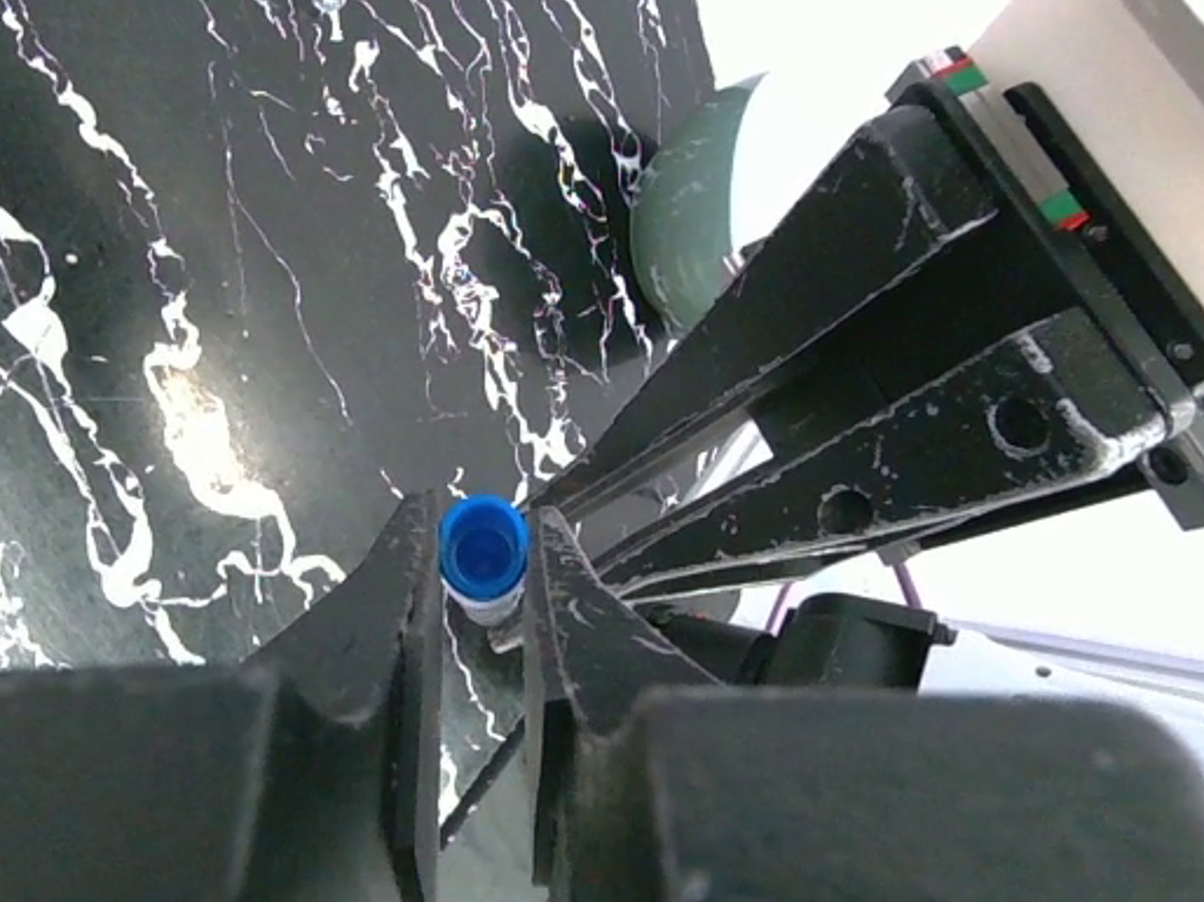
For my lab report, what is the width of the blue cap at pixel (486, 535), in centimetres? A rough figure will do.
Close to 1 cm.
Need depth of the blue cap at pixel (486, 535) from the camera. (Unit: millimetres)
The depth is 127 mm.
